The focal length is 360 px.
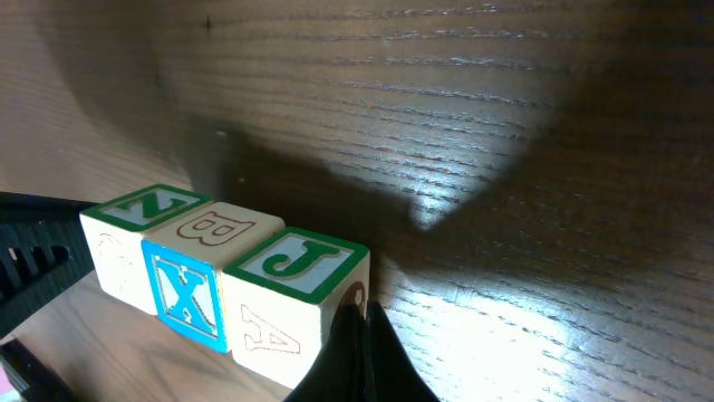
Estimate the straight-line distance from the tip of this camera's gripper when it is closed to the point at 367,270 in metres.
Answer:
0.017

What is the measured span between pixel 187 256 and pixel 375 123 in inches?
2.35

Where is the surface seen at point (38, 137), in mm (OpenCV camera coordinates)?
(-189, -37, 214)

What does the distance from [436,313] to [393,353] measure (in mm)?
43

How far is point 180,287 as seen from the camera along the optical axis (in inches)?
3.88

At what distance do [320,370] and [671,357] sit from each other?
0.246ft

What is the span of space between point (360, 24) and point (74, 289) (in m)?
0.305

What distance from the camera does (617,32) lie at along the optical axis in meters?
0.064

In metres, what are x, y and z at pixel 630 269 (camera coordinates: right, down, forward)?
(0.058, 0.015, 0.075)

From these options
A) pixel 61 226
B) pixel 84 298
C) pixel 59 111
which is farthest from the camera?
pixel 84 298

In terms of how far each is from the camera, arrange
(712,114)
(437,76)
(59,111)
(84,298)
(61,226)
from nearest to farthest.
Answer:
(712,114)
(437,76)
(61,226)
(59,111)
(84,298)

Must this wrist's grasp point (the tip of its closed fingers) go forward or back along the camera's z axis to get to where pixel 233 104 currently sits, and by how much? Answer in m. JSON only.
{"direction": "forward", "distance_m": 0.025}

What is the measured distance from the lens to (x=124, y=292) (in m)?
0.114

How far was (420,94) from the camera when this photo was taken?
87mm

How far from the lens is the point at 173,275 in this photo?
0.098m

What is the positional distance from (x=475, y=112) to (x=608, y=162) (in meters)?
0.028

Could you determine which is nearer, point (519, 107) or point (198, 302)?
point (519, 107)

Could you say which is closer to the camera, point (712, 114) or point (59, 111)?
point (712, 114)

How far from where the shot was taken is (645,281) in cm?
7.4

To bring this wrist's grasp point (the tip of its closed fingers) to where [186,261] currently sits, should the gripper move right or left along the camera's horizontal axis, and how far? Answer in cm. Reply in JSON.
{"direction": "left", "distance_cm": 4.3}

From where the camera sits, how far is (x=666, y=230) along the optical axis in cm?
7.0

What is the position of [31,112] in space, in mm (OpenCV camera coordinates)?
(-187, -51, 208)

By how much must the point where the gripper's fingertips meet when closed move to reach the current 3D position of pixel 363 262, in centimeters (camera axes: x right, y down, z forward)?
(0.3, -1.8, 0.3)

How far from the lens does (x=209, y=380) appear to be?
19.9 cm

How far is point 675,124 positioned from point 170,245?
0.115m

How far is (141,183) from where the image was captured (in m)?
0.169

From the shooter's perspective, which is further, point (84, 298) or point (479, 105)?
point (84, 298)
